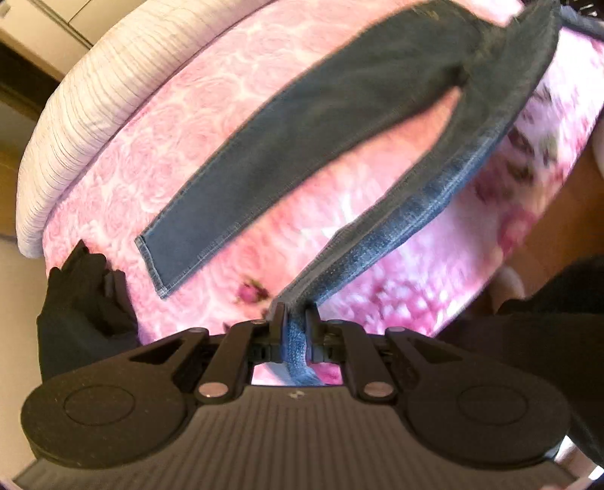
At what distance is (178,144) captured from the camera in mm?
522

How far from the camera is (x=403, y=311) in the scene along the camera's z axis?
0.330 meters

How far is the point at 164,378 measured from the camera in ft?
0.199

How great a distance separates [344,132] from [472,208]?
21.7cm

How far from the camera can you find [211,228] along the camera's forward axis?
0.438m

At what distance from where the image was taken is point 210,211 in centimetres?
44.6

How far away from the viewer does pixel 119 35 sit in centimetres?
49.6

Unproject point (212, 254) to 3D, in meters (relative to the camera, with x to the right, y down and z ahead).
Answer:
(-0.132, 0.019, 0.427)

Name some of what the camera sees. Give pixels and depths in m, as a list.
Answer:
- pink floral bed cover [227, 124]: 0.497 m
- dark glove-like cloth [83, 298]: 0.392 m

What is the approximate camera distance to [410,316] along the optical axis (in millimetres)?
326

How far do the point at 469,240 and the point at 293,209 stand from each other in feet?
0.815

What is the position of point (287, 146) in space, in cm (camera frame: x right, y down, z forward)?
(-1.5, -15.2, 42.9)

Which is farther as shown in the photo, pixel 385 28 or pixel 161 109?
pixel 161 109

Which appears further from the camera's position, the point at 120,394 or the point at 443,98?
the point at 443,98

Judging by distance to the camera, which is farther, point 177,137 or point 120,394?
point 177,137

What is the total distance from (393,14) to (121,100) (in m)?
0.672

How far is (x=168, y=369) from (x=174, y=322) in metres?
0.412

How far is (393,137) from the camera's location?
379mm
